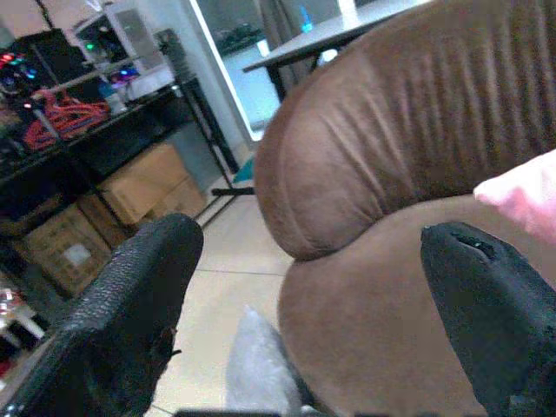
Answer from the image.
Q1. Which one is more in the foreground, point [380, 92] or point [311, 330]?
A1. Point [311, 330]

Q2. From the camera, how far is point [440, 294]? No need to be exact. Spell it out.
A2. Nine centimetres

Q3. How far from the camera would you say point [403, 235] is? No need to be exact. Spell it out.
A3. Sixty-six centimetres

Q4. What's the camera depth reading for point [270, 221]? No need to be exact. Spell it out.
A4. Seventy centimetres

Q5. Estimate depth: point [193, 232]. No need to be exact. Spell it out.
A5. Ten centimetres

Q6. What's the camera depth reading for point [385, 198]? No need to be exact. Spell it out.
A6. Seventy-five centimetres

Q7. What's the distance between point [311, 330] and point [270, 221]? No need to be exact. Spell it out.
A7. Twenty-two centimetres

